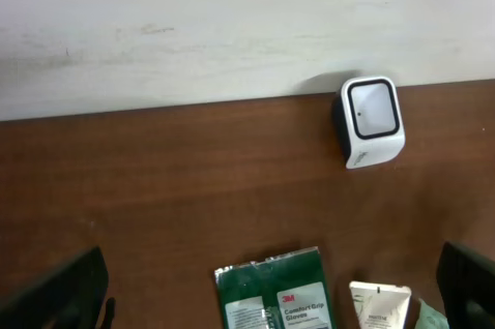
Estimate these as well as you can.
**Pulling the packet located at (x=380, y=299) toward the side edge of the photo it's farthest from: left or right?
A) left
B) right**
A

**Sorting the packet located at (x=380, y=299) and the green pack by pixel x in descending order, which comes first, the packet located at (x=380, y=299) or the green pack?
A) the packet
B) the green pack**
A

